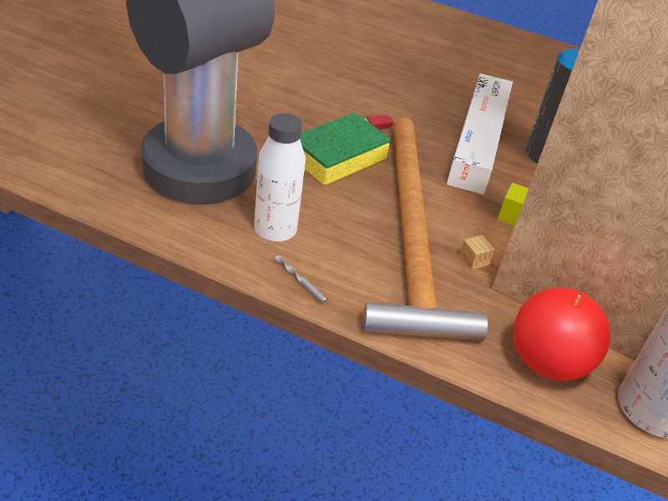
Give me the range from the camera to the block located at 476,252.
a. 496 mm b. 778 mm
b

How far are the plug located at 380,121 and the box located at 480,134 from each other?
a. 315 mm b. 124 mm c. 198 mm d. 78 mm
b

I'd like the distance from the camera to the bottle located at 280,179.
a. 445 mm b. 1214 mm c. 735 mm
c

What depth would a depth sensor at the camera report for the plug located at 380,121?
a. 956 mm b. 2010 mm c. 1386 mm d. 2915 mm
a

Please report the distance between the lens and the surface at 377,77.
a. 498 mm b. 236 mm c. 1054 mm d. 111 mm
c

